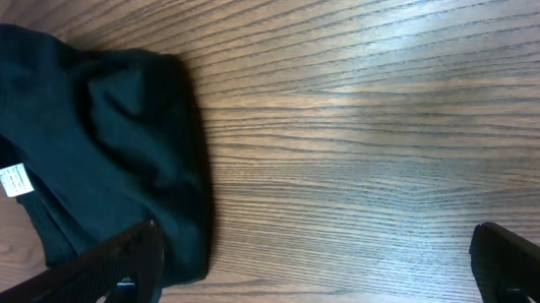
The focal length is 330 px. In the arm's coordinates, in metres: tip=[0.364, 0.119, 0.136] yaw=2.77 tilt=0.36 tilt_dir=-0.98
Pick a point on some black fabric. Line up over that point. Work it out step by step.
Black fabric: pixel (94, 111)
Where the gripper would land: (379, 125)
Gap right in the picture ≈ -0.210 m
Gap up in the picture ≈ 0.004 m
Picture right, in the arm's axes = (cos(yaw), sin(yaw)) = (cos(2.77), sin(2.77)) = (-0.932, 0.363)
Picture up, in the arm's axes = (-sin(yaw), cos(yaw)) = (-0.363, -0.932)
Move = gap right × picture right + gap up × picture up = -0.210 × (-0.932, 0.363) + 0.004 × (-0.363, -0.932) = (0.194, -0.080) m
New position = tip + move = (0.364, 0.119) + (0.194, -0.080) = (0.558, 0.039) m
Length of the move = √(0.194² + (-0.080)²) = 0.210 m
Lined up before moving (within 0.02 m)? 0.210 ≥ 0.02, so no
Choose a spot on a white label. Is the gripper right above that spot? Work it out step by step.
White label: pixel (12, 176)
Where the gripper would land: (379, 125)
Gap right in the picture ≈ -0.313 m
Gap up in the picture ≈ -0.061 m
Picture right, in the arm's axes = (cos(yaw), sin(yaw)) = (cos(2.77), sin(2.77)) = (-0.932, 0.363)
Picture up, in the arm's axes = (-sin(yaw), cos(yaw)) = (-0.363, -0.932)
Move = gap right × picture right + gap up × picture up = -0.313 × (-0.932, 0.363) + (-0.061) × (-0.363, -0.932) = (0.314, -0.057) m
New position = tip + move = (0.364, 0.119) + (0.314, -0.057) = (0.678, 0.062) m
Length of the move = √(0.314² + (-0.057)²) = 0.319 m
Lined up (within 0.02 m)? 0.319 ≥ 0.02, so no
